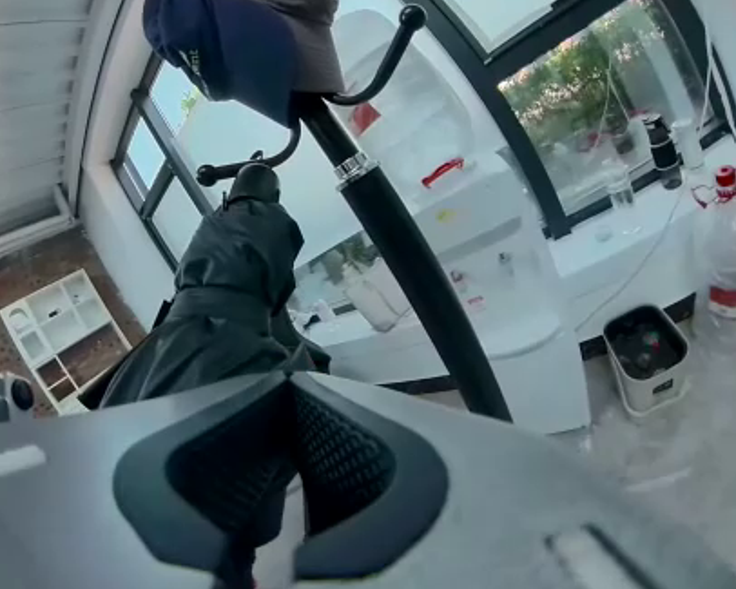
Query: Could you check which is nearer to the camera, the umbrella near (216, 307) or pixel (89, 216)?
[1] pixel (89, 216)
[2] the umbrella near (216, 307)
Result: 2
Query: Could you check which is nearer to the camera, pixel (196, 203) or pixel (425, 111)?
[1] pixel (196, 203)
[2] pixel (425, 111)
Result: 2
Query: Could you check which is nearer to the camera, pixel (448, 435) or pixel (67, 73)?
[1] pixel (448, 435)
[2] pixel (67, 73)
Result: 1
Query: How far is it from pixel (425, 111) over to the umbrella near (216, 307)?
[1] 58.8 cm
[2] 34.4 cm
[3] 20.2 cm
[4] 100.4 cm
Result: 1
Query: Length of the straight line joining pixel (196, 203) and pixel (448, 435)?
[1] 199.7 cm
[2] 388.8 cm
Result: 1
